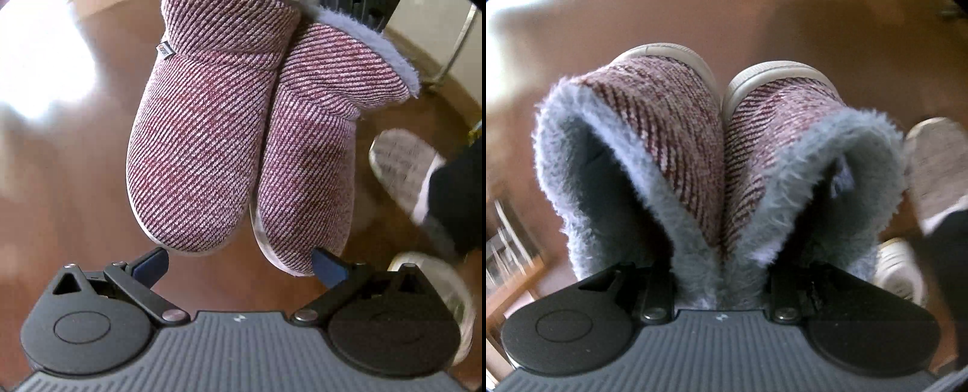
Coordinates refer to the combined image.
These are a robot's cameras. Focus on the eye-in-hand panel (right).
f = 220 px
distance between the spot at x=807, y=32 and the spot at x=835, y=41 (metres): 0.036
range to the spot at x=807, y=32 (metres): 0.210
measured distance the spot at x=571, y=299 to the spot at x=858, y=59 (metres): 0.335
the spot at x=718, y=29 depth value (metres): 0.238
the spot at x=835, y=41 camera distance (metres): 0.205
